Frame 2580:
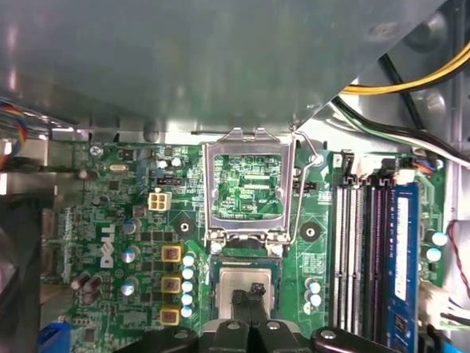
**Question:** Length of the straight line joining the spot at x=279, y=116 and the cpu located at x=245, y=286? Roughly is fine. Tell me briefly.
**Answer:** approx 4 inches

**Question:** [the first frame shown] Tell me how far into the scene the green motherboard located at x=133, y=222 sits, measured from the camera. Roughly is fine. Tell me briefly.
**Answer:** I'd say 7 inches.

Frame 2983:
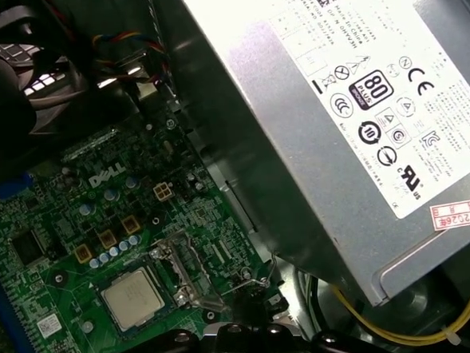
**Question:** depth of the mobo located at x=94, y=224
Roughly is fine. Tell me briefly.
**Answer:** The camera is 9 inches from the mobo located at x=94, y=224.

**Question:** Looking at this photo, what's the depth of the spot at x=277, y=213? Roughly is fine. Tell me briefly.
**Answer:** 5 inches, roughly.

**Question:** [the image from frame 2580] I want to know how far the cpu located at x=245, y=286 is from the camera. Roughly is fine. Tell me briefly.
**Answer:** Maybe 7 inches.

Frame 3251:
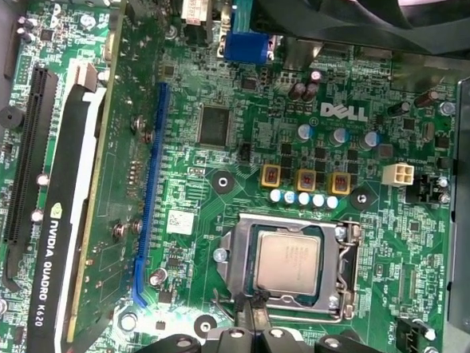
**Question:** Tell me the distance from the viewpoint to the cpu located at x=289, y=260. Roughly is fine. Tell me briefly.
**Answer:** Close to 6 inches.

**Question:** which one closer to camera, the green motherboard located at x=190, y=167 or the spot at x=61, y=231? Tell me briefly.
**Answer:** The spot at x=61, y=231 is closer.

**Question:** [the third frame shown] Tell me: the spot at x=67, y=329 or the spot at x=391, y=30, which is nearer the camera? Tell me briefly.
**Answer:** That would be the spot at x=67, y=329.

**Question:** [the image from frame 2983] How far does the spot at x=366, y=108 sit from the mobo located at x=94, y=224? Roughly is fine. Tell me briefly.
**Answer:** Close to 8 inches.

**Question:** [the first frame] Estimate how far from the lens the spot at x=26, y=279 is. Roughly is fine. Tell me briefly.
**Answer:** Roughly 5 inches from the viewpoint.

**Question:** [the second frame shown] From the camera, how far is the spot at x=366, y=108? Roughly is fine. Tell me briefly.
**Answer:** Around 4 inches.

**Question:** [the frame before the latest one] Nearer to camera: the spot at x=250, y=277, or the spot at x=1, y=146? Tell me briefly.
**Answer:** The spot at x=1, y=146 is nearer.

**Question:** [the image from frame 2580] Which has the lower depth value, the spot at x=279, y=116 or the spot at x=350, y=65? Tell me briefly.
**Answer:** The spot at x=350, y=65, I think.

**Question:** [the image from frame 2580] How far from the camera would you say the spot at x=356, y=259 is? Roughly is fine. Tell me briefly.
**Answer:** I'd estimate 7 inches.

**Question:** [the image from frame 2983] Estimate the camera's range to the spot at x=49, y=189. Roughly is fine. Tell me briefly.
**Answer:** Looks like 9 inches.

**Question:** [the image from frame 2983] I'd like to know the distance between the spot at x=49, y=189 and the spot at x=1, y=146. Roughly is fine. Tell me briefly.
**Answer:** Straight line: 3 inches.

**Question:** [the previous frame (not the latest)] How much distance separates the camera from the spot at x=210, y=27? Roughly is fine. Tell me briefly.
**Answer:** I'd say 4 inches.

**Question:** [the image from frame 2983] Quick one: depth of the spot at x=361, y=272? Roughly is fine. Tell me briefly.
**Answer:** Maybe 3 inches.

